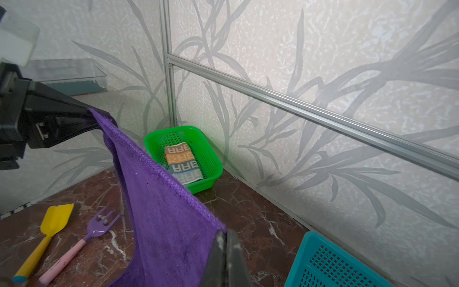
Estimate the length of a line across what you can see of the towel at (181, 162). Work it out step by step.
Real size ~ 12.3 cm
Edges: (169, 168), (194, 158)
Size in the image = sqrt((194 - 169)**2 + (168 - 158)**2) = 27 px
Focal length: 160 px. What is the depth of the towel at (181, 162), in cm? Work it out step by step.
Depth = focal length * real size / size in the image = 160 * 12.3 / 27 = 72.9 cm
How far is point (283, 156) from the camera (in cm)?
60.0
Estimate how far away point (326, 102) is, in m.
0.447
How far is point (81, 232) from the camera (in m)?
0.510
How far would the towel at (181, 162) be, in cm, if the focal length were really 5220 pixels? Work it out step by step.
Depth = focal length * real size / size in the image = 5220 * 12.3 / 27 = 2378.0 cm
